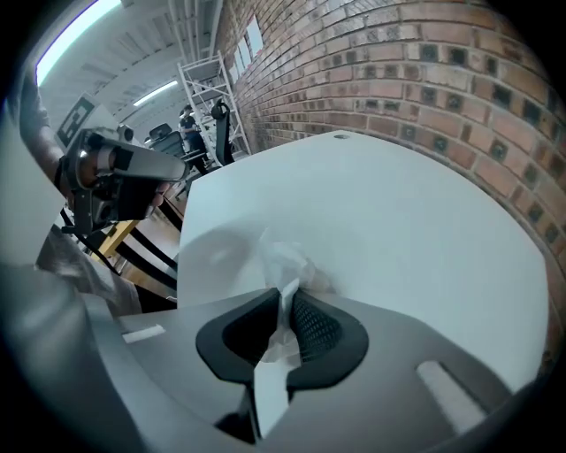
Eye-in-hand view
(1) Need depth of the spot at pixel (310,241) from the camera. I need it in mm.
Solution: 144
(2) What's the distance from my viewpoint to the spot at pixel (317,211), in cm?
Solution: 17
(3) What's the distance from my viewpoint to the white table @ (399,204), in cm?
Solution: 16
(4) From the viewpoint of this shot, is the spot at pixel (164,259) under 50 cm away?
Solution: No
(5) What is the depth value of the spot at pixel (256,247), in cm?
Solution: 15
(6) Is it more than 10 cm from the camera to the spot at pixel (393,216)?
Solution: Yes
